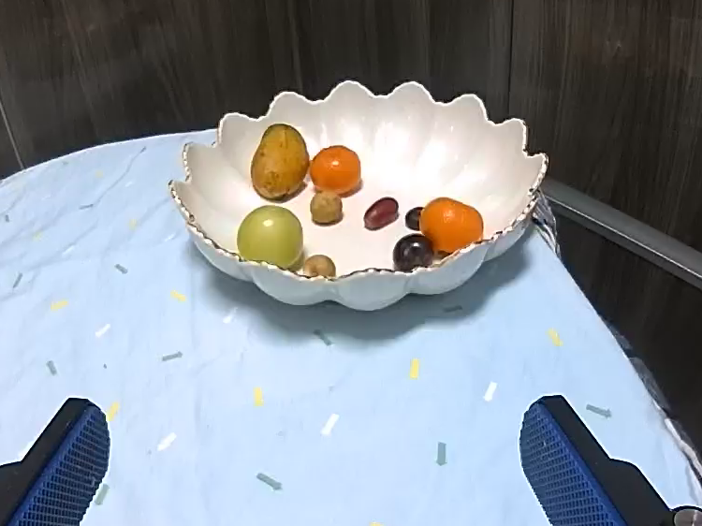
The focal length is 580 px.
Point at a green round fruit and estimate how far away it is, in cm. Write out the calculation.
Location: (270, 237)
Endpoints: (240, 227), (303, 242)
Size in pixels = √((303 − 240)² + (242 − 227)²) = 65 px
True size ≈ 4.6 cm
Distance from the camera = focal length × true size / size in pixels = 580 × 4.6 / 65 = 41.0 cm
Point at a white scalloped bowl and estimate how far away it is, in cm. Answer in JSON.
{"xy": [422, 149], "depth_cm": 51.7}
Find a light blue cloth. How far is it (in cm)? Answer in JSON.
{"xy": [286, 440], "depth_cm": 31.3}
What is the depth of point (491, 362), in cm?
33.9
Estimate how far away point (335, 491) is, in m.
0.282
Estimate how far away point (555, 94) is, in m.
0.530
